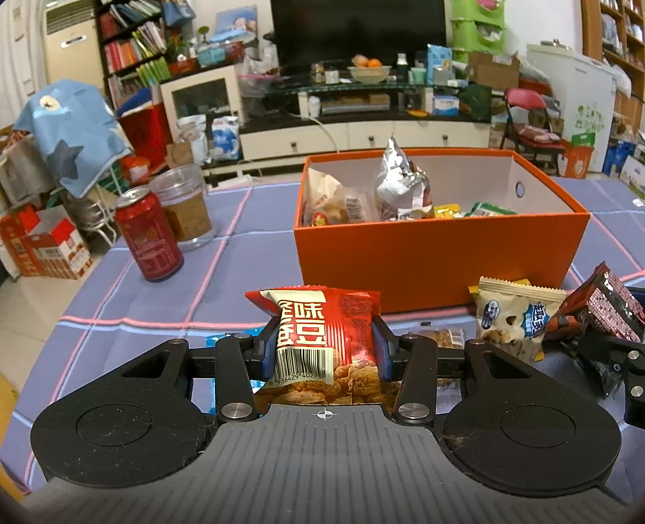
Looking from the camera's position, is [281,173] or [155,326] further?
[281,173]

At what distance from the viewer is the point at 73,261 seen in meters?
0.999

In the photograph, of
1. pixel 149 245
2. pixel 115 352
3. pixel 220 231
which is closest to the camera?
pixel 115 352

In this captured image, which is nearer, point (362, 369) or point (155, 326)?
point (362, 369)

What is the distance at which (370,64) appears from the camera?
1389mm

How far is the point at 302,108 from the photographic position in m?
1.450

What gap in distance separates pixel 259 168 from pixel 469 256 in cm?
148.6

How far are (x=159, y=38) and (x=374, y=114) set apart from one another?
148.4 cm

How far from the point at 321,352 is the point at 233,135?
1623 millimetres

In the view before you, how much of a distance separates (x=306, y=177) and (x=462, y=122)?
1.442 m

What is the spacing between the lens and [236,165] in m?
1.548

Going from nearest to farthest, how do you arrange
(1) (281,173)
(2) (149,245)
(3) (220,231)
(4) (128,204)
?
(4) (128,204), (2) (149,245), (3) (220,231), (1) (281,173)

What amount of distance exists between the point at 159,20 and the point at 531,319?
2277 millimetres

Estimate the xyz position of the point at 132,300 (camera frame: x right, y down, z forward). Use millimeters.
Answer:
(-254, 62, 325)

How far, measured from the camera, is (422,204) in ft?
0.844

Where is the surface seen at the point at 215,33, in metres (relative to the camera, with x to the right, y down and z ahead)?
(-0.777, -1.501, 1.551)

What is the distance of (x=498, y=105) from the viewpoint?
1.335 m

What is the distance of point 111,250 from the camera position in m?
0.431

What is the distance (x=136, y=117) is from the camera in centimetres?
135.8

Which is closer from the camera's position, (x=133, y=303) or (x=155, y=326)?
(x=155, y=326)

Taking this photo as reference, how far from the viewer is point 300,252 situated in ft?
0.778

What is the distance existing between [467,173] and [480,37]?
1.761m

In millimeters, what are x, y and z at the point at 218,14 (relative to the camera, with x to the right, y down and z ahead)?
(-778, -1670, 1511)
